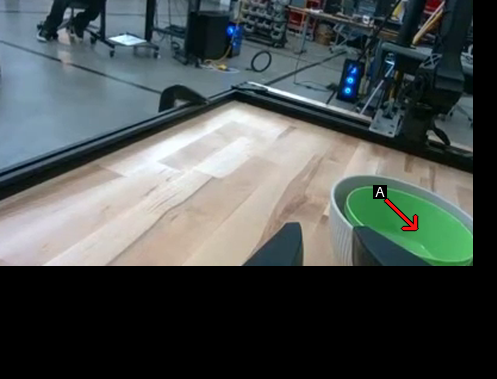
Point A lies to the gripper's right.
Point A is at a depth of forty-one centimetres.
